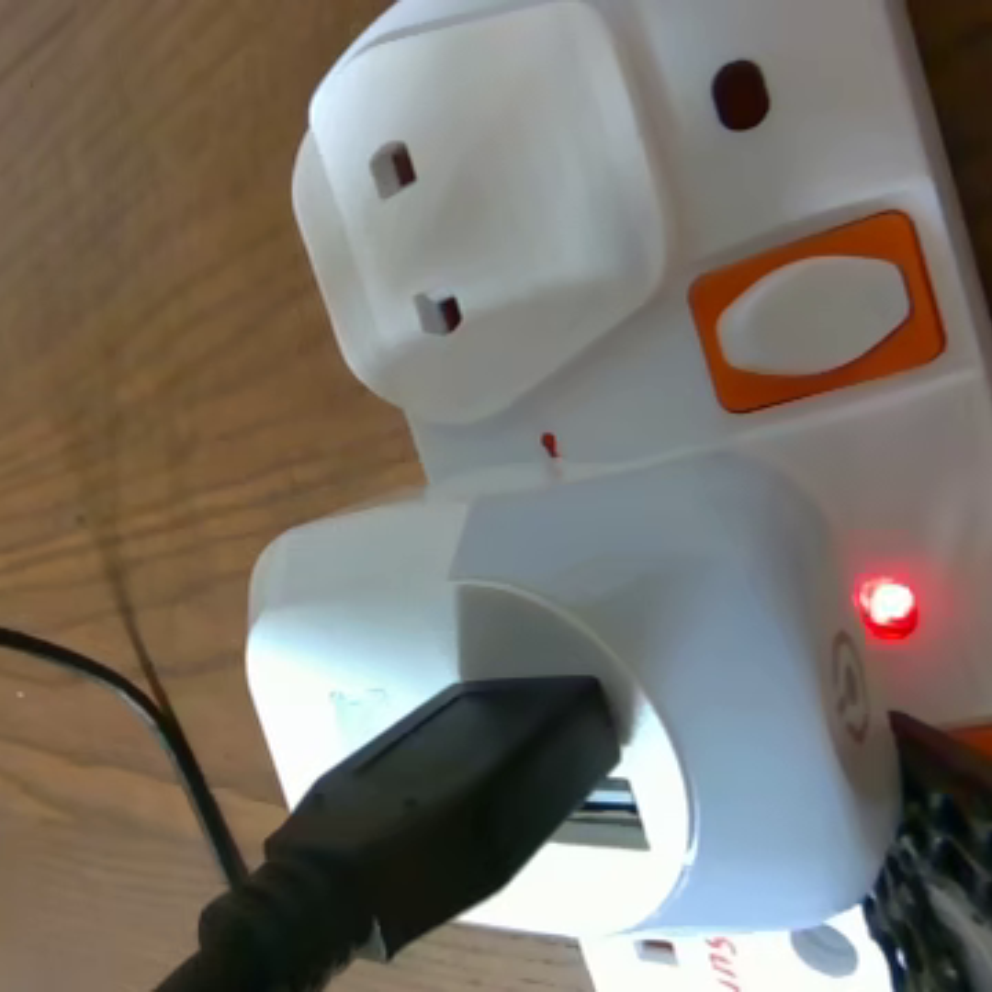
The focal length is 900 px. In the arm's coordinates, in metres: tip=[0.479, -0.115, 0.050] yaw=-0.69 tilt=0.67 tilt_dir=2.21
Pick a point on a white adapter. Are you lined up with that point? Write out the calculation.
White adapter: pixel (629, 219)
Where the gripper would land, going straight down: (611, 624)
Offset right in the image ≈ 0.011 m
Offset up in the image ≈ 0.061 m
Image right, in the arm's axes = (cos(yaw), sin(yaw)) = (cos(-0.69), sin(-0.69)) = (0.771, -0.637)
Image up, in the arm's axes = (-sin(yaw), cos(yaw)) = (0.637, 0.771)
Move = offset right × image right + offset up × image up = 0.011 × (0.771, -0.637) + 0.061 × (0.637, 0.771) = (0.047, 0.040) m
New position = tip + move = (0.479, -0.115) + (0.047, 0.040) = (0.526, -0.075) m
Distance to move = √(0.047² + 0.040²) = 0.062 m
Lined up (within 0.02 m)? 0.062 ≥ 0.02, so no
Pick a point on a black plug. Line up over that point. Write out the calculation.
Black plug: pixel (420, 825)
Where the gripper would land, going straight down: (611, 624)
Offset right in the image ≈ 0.021 m, ignoring height (the point only appears left of the landing spot because of the viewpoint)
Offset up in the image ≈ 0.021 m, ignoring height (the point only appears below the landing spot because of the viewpoint)
Image right, in the arm's axes = (cos(yaw), sin(yaw)) = (cos(-0.69), sin(-0.69)) = (0.771, -0.637)
Image up, in the arm's axes = (-sin(yaw), cos(yaw)) = (0.637, 0.771)
Move = offset right × image right + offset up × image up = 0.021 × (0.771, -0.637) + 0.021 × (0.637, 0.771) = (0.030, 0.003) m
New position = tip + move = (0.479, -0.115) + (0.030, 0.003) = (0.509, -0.112) m
Distance to move = √(0.030² + 0.003²) = 0.030 m
Lined up already (within 0.02 m)? 0.030 ≥ 0.02, so no
